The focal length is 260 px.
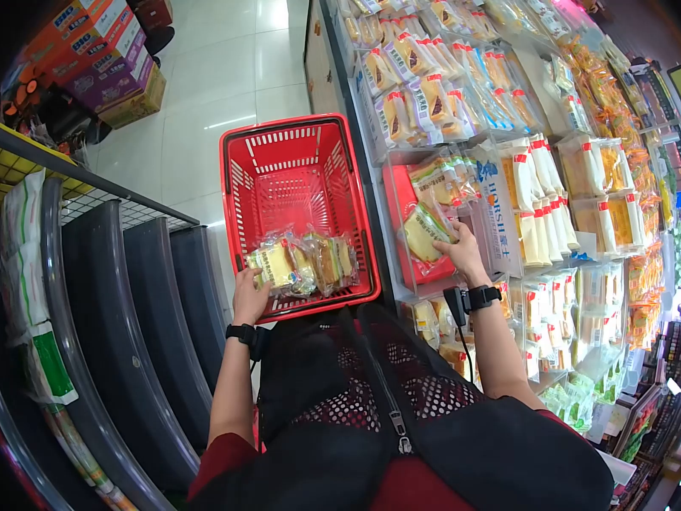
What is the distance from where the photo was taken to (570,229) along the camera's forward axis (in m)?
0.419

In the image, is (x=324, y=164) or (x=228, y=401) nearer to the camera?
(x=228, y=401)

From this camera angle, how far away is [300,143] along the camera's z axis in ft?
2.282

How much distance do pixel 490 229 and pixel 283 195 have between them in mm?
636

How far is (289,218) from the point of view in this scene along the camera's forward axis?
2.754 ft

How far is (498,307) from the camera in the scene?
36.0 centimetres

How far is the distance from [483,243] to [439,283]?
0.477 ft

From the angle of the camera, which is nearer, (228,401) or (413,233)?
(228,401)

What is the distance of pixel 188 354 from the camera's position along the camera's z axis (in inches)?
31.05

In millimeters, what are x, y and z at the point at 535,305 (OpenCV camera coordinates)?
(392, 97, 414)

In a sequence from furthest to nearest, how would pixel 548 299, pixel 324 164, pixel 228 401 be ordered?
pixel 324 164 > pixel 548 299 > pixel 228 401

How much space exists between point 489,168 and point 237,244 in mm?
582

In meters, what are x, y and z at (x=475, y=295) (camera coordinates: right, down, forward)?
(0.223, 0.065, 0.387)

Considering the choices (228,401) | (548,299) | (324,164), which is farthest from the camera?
(324,164)

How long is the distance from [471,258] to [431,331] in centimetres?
17.1

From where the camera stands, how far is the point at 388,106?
0.496 metres

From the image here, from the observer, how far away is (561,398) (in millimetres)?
402

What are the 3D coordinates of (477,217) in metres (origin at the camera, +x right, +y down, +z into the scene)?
(0.315, -0.090, 0.541)

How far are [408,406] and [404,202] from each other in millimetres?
473

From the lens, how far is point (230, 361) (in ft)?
1.291

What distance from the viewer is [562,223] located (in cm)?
41.3

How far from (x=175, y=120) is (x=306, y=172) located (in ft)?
3.904
